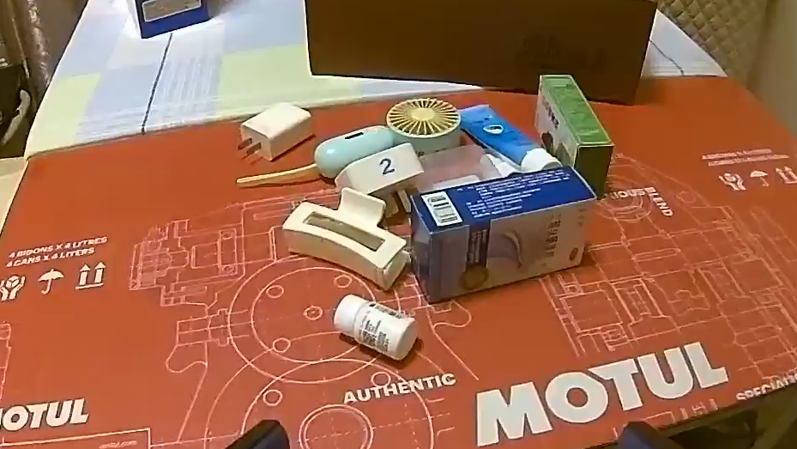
Which way the green box at (569, 127) moves to reach the small white bottle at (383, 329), left or right in the image: left.
In this picture, the green box at (569, 127) is positioned, with respect to the round fan, to the right.
Vertical direction in the photo, the round fan to the small white bottle: down.
the small white bottle is the destination; in depth from the camera, the blue tube goes closer
